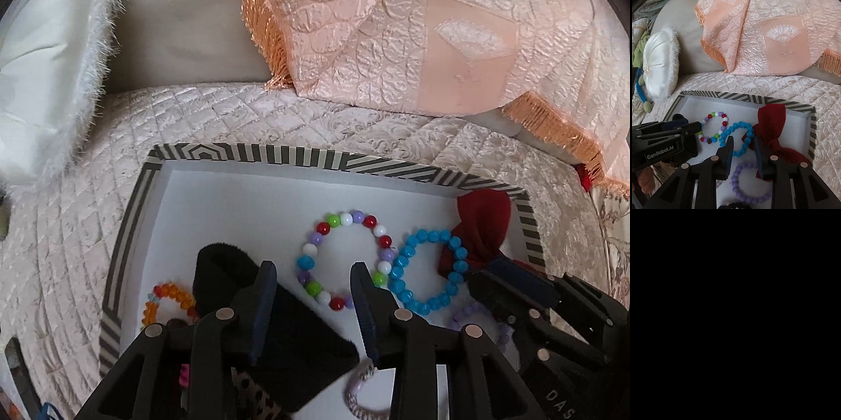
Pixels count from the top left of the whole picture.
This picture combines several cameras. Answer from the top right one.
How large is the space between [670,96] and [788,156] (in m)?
0.474

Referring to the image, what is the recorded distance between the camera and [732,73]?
0.975ft

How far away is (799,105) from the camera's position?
4.95 inches

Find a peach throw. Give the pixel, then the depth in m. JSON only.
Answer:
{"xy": [773, 40], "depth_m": 0.170}

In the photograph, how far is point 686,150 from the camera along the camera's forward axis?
0.483ft

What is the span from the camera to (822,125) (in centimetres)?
12.1

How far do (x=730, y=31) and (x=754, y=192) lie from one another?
1.041 ft

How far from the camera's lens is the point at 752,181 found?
10.8 centimetres

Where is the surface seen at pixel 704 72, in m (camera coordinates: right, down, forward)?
(-0.144, -0.149, 0.422)

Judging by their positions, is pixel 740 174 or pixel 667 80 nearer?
pixel 740 174

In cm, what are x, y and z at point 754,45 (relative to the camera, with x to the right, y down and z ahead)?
(4.2, -14.5, 20.7)

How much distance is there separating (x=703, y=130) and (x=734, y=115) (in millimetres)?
73

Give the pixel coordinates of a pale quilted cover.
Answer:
(838, 128)

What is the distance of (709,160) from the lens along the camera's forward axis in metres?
0.071

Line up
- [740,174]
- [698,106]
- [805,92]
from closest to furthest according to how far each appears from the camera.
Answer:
[740,174] → [805,92] → [698,106]

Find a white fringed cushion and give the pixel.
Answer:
(661, 64)

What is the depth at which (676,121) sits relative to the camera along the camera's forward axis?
161 mm

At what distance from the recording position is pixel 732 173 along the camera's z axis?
12.5 cm

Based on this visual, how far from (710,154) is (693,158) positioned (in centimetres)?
4.2

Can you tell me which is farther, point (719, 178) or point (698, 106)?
point (698, 106)
